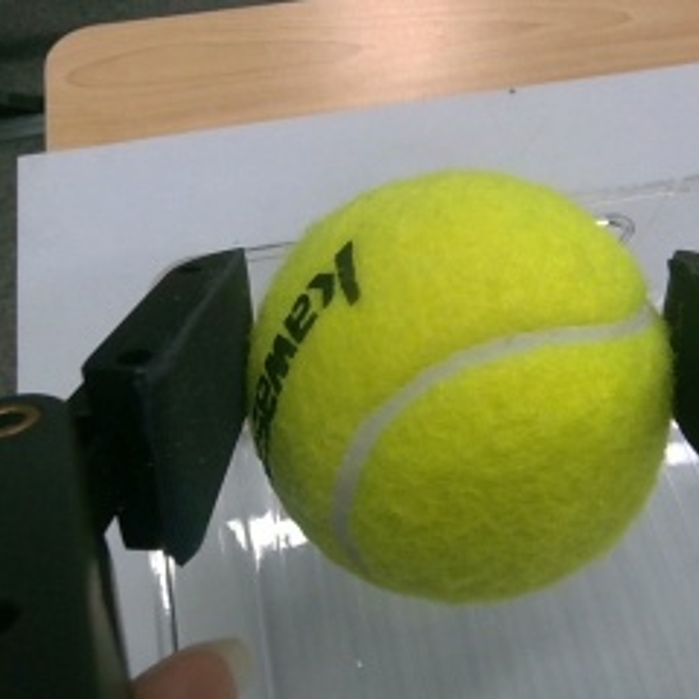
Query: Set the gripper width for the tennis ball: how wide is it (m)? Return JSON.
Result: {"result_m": 0.054}
